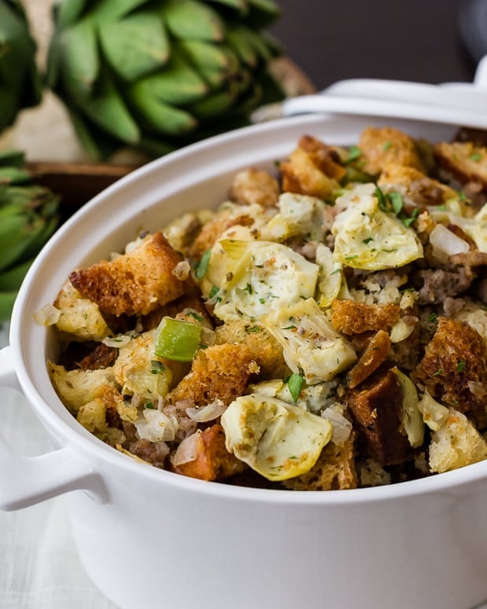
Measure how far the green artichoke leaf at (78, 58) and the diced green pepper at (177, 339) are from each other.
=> 250 mm
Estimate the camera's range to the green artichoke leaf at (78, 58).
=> 601 mm
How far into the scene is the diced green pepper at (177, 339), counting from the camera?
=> 399 mm
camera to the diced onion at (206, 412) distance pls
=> 384 mm
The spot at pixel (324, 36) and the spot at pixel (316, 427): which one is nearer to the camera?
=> The spot at pixel (316, 427)
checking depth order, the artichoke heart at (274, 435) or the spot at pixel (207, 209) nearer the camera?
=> The artichoke heart at (274, 435)
